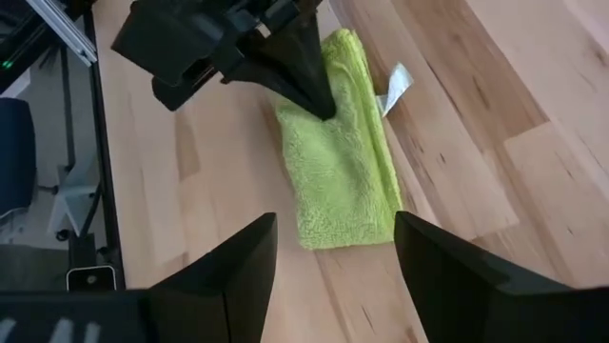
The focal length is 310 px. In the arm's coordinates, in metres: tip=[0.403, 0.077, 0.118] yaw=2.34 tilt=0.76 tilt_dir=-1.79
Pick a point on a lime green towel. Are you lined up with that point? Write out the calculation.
Lime green towel: pixel (337, 156)
Going straight down, the gripper lands at: (406, 238)
Offset right in the image ≈ -0.040 m
Offset up in the image ≈ 0.058 m
Image right, in the arm's axes = (cos(yaw), sin(yaw)) = (cos(2.34), sin(2.34)) = (-0.696, 0.718)
Image up, in the arm's axes = (-sin(yaw), cos(yaw)) = (-0.718, -0.696)
Move = offset right × image right + offset up × image up = -0.040 × (-0.696, 0.718) + 0.058 × (-0.718, -0.696) = (-0.014, -0.069) m
Target = tip + move = (0.403, 0.077) + (-0.014, -0.069) = (0.389, 0.008) m
Length of the move = √((-0.014)² + (-0.069)²) = 0.070 m
Lined up (within 0.02 m)? 0.070 ≥ 0.02, so no
